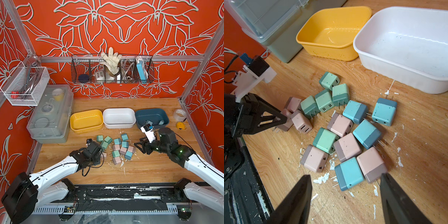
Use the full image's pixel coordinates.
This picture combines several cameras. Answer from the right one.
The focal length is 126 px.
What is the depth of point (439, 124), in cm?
23.5
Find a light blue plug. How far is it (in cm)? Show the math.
Position in the image: (349, 173)
Endpoints: (337, 179), (360, 169)
Size in pixels = sqrt((360 - 337)**2 + (179 - 169)**2) = 25 px
True size ~ 4.7 cm
Distance from the camera = focal length * true size / size in pixels = 126 * 4.7 / 25 = 23.7 cm
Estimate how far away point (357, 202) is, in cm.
22.6
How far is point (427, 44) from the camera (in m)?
0.32
